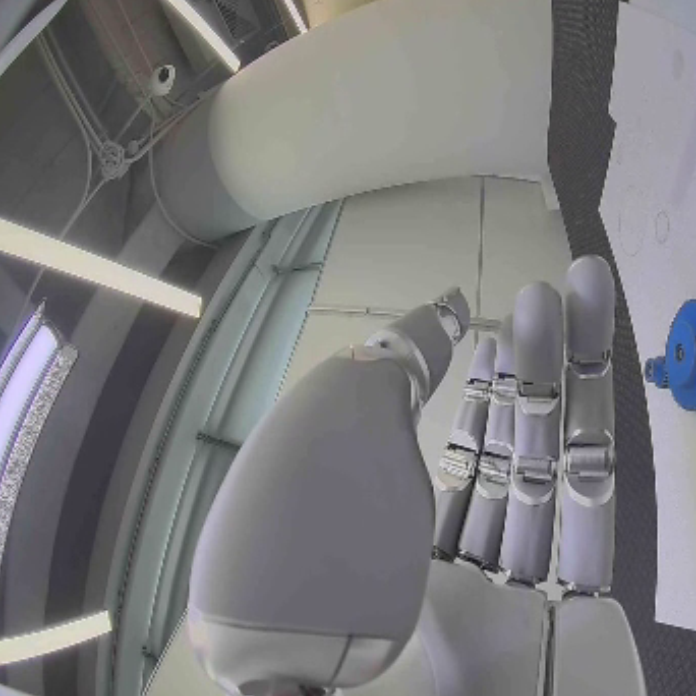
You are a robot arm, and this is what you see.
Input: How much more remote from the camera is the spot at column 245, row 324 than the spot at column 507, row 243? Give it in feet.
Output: 2.2 ft
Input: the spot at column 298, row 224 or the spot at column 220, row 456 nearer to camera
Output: the spot at column 220, row 456
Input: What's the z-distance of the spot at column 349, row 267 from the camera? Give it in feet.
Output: 5.0 ft
